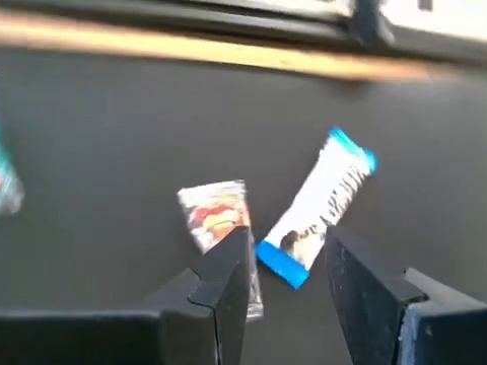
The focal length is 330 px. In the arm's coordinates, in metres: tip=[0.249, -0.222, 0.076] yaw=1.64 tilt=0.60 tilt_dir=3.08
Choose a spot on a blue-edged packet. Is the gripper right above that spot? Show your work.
Blue-edged packet: at (289, 248)
Where the gripper would land: (267, 247)
Error right in the image ≈ 0.013 m
Error up in the image ≈ -0.001 m
Image right, in the arm's axes = (cos(yaw), sin(yaw)) = (cos(1.64), sin(1.64)) = (-0.069, 0.998)
Image up, in the arm's axes = (-sin(yaw), cos(yaw)) = (-0.998, -0.069)
Move = error right × image right + error up × image up = 0.013 × (-0.069, 0.998) + (-0.001) × (-0.998, -0.069) = (0.000, 0.013) m
Target = tip + move = (0.249, -0.222) + (0.000, 0.013) = (0.249, -0.209) m
Length of the move = √(0.000² + 0.013²) = 0.013 m
Lined up (within 0.02 m)? 0.013 < 0.02, so yes
